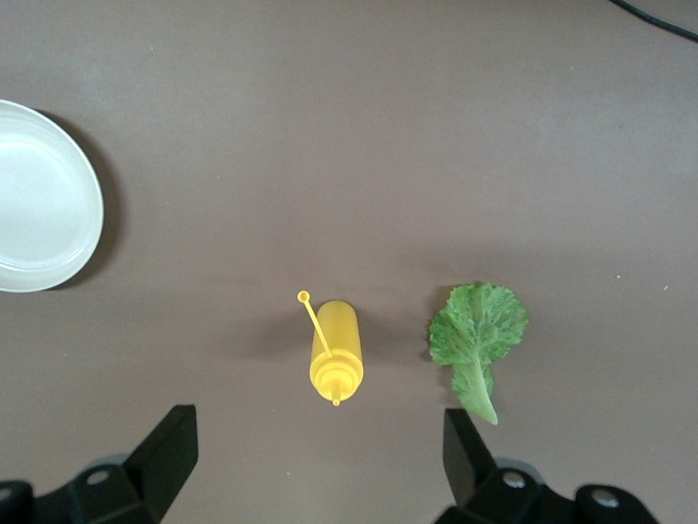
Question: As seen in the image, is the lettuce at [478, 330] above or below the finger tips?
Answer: above

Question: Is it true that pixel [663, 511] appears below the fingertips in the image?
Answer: yes

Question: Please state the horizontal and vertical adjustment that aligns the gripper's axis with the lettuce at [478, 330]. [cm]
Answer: 16.2 centimetres right, then 5.6 centimetres down

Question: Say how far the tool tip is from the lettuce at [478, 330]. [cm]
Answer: 36.8 centimetres

